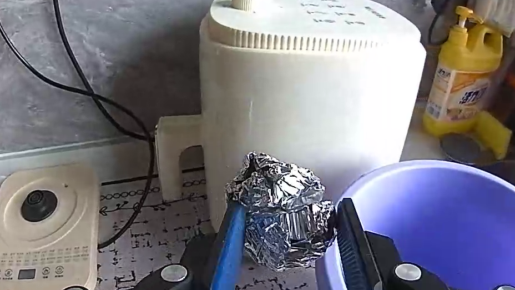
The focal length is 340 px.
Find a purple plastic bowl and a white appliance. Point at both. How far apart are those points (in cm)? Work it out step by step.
Purple plastic bowl: at (455, 206), depth ≈ 27.0 cm
White appliance: at (311, 106), depth ≈ 25.4 cm
Gap in the image plane ≈ 15.6 cm
Depth gap = 27.0 - 25.4 = 1.6 cm
Distance = √(gap in the image plane² + depth gap²) = √(15.6² + 1.6²) = 15.7 cm
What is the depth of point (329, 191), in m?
0.303
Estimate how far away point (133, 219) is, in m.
0.383
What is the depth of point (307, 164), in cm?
28.1
